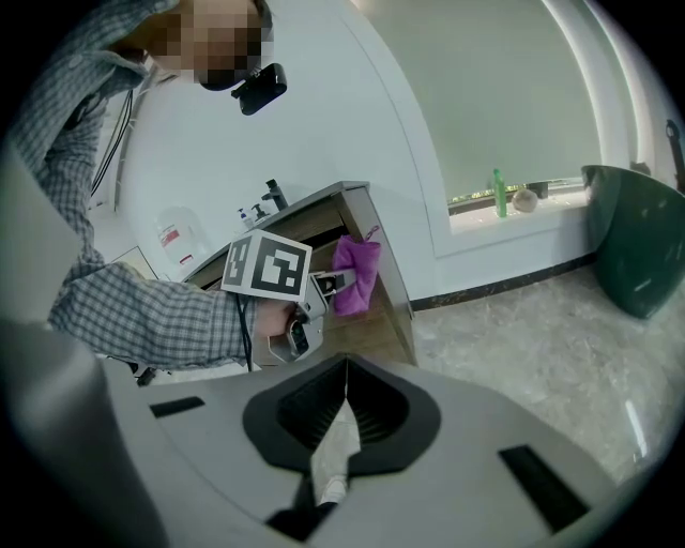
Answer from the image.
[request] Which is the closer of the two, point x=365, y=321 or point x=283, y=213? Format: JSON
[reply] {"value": "point x=283, y=213"}
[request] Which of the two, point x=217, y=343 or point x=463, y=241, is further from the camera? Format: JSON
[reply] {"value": "point x=463, y=241"}
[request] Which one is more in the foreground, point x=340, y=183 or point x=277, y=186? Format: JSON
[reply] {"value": "point x=340, y=183"}
